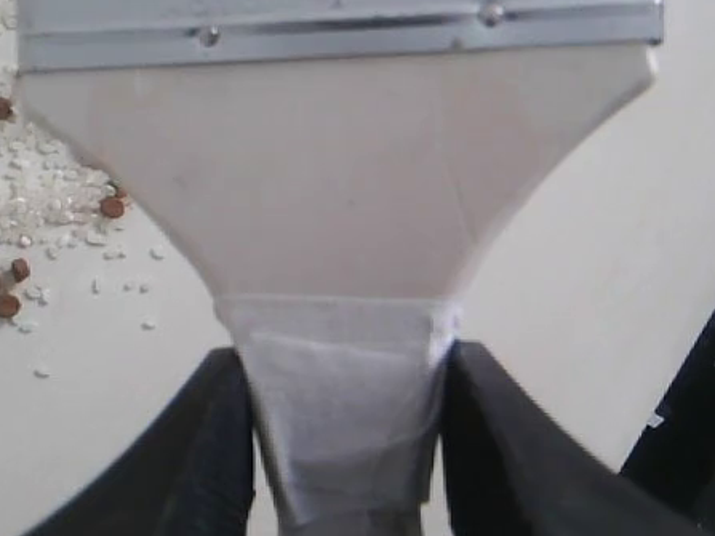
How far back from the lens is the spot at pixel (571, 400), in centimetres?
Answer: Approx. 39.1 cm
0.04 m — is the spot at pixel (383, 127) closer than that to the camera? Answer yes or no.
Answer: No
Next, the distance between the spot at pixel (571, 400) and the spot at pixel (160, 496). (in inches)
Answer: Approx. 13.5 in
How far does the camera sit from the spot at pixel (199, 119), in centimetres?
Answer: Approx. 9.3 cm
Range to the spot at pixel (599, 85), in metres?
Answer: Approx. 0.090 m
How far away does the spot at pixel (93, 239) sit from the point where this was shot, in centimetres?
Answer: Approx. 26.7 cm
